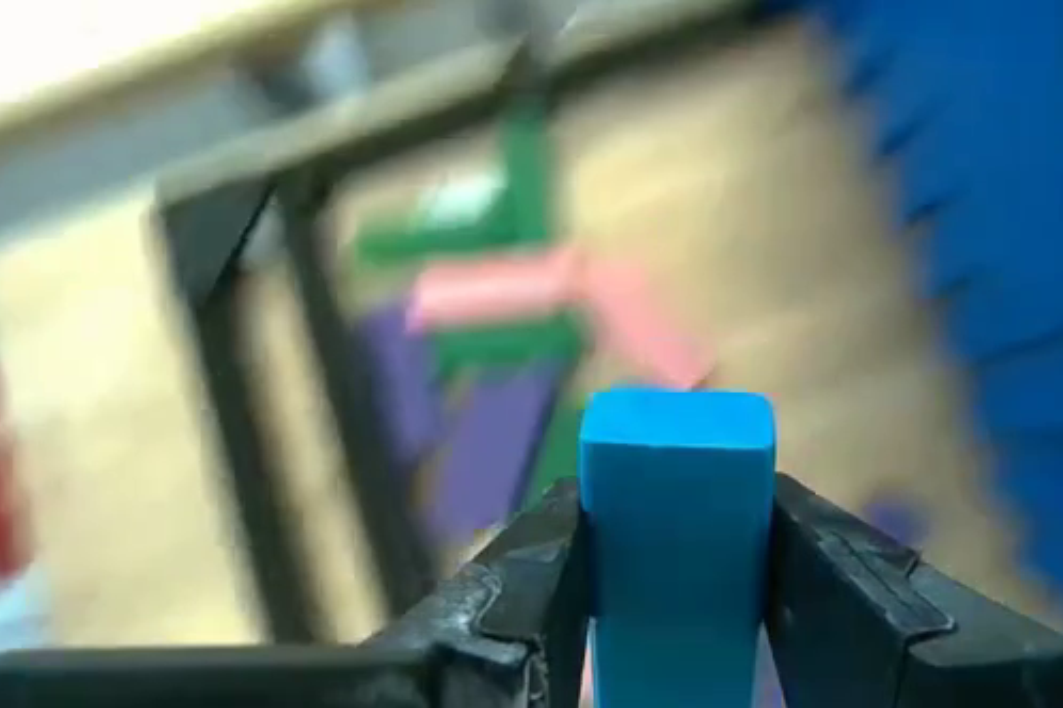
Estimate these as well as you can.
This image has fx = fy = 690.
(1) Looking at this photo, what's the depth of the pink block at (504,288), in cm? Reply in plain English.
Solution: Measured from the camera, the pink block at (504,288) is 33.1 cm away.
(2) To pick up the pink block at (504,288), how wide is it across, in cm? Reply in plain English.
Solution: The width across the pink block at (504,288) works out to 3.1 cm.
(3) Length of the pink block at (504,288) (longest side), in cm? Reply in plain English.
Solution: The physical length of the pink block at (504,288) comes to roughly 8.0 cm.
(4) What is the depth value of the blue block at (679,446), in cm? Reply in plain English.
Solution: The estimated depth of the blue block at (679,446) from the camera is 8.7 cm.
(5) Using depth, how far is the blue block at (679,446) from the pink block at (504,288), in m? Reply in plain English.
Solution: In the real scene, the blue block at (679,446) and the pink block at (504,288) are separated by 0.258 m, point to point.
